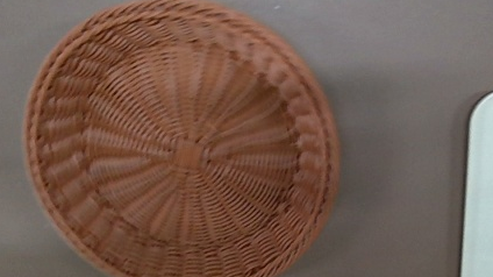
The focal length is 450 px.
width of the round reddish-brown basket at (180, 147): 288mm
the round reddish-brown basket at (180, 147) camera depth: 462mm
